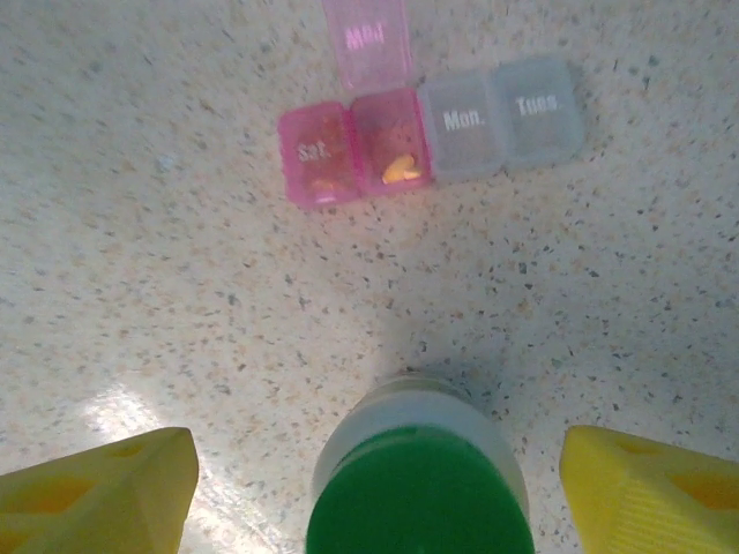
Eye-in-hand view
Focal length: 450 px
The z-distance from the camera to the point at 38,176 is 0.214m.
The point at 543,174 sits 0.190m from the camera.
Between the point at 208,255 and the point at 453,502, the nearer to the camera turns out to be the point at 453,502.
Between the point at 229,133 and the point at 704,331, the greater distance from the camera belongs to the point at 229,133.
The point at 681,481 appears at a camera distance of 0.068m.
